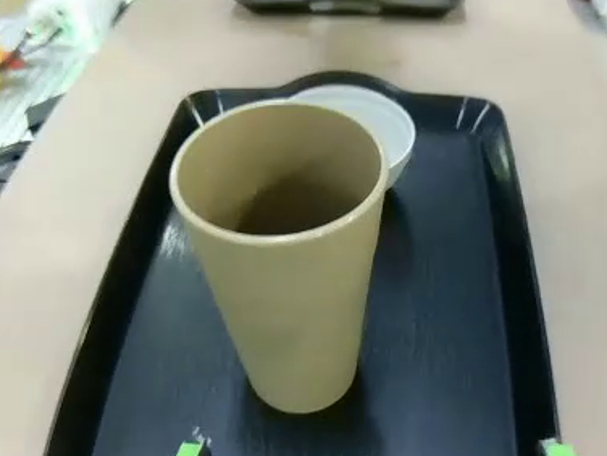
Is point x=567, y=385 nearer than 0.7 m to the camera or not?
Answer:
Yep.
i need the depth for point x=144, y=15
Reply in plain English.
Answer:
Somewhere near 0.73 m.
Distance of point x=317, y=405 from the lens? Reply in plain English.
Answer:
About 0.32 m.
Is point x=522, y=382 farther from the camera than point x=522, y=230?
Answer:
Nope.
Tell me: point x=286, y=125 or point x=572, y=198, which is nearer the camera? Reply in plain English.
Answer:
Point x=286, y=125, it seems.
